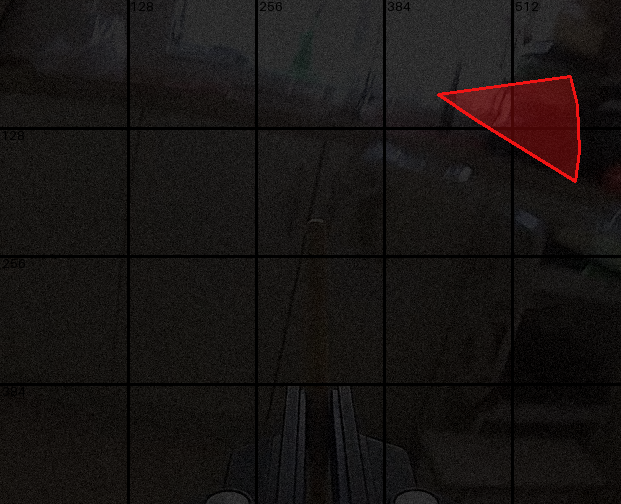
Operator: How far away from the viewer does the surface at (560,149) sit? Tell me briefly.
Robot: Approximately 138.3 centimetres.
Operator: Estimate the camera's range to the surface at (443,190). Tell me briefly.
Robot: Roughly 93.5 centimetres.
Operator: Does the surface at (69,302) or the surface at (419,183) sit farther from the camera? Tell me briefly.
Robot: Looks like the surface at (69,302).
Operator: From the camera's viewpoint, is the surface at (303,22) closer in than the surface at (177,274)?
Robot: No
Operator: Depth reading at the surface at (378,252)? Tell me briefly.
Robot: Close to 99.4 centimetres.
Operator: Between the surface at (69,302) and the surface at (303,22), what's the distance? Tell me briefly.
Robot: Just about 105.0 centimetres.
